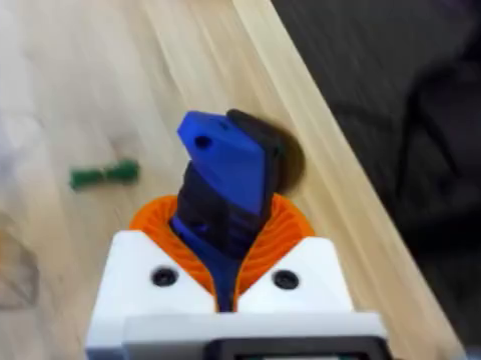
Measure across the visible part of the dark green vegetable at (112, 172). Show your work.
Actual size ≈ 9.9 cm
Endpoints: (70, 178), (140, 169)
Apparent size = sqrt((140 - 70)^2 + (178 - 169)^2) = 71 px
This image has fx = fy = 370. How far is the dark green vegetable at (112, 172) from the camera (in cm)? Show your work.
Depth = focal length * actual size / apparent size = 370 * 9.9 / 71 = 51.6 cm
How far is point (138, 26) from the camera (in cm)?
66.1
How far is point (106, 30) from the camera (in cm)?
64.2
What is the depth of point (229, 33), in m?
0.70
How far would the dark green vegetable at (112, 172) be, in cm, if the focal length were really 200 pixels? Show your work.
Depth = focal length * actual size / apparent size = 200 * 9.9 / 71 = 27.9 cm
